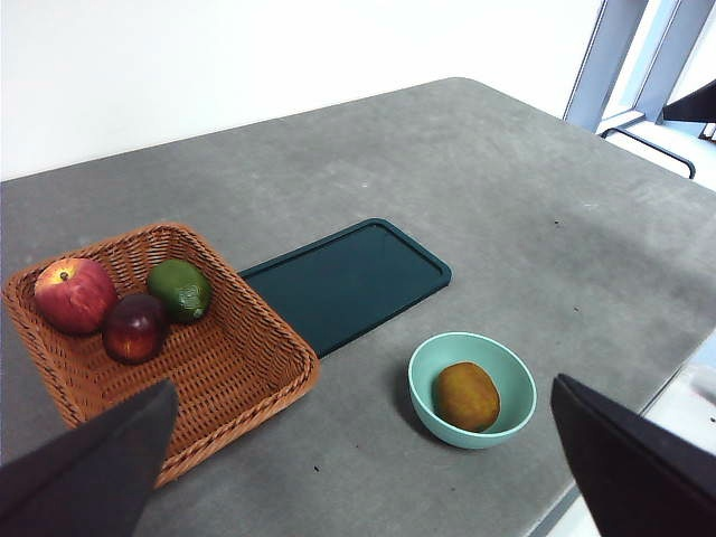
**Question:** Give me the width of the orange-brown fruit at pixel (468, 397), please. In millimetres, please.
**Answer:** Approximately 60 millimetres

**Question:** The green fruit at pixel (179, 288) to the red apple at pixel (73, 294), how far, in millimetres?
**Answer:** Approximately 95 millimetres

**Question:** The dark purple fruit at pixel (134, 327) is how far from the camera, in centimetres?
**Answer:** Approximately 47.7 centimetres

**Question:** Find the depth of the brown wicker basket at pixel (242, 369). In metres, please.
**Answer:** Approximately 0.515 metres

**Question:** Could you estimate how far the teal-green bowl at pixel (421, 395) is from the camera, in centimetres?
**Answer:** Approximately 50.7 centimetres

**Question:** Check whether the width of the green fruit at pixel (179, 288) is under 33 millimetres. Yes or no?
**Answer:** No

